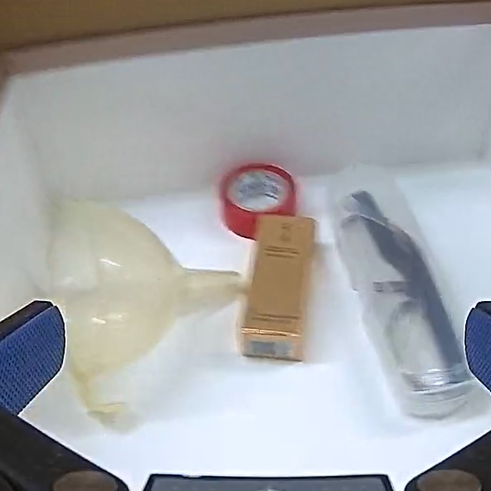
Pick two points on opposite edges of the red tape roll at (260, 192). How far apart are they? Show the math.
Real size: about 5.0 cm
Edge pixels: (221, 218), (289, 173)
Size in pixels = sqrt((289 - 221)^2 + (218 - 173)^2) = 82 px
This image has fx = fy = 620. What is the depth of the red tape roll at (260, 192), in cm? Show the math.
Distance from the camera = focal length * real size / size in pixels = 620 * 5.0 / 82 = 37.8 cm
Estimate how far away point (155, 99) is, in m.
0.350
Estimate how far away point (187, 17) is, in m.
0.329
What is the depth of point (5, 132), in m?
0.299
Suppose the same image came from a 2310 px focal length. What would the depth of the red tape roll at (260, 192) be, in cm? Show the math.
Distance from the camera = focal length * real size / size in pixels = 2310 * 5.0 / 82 = 140.9 cm
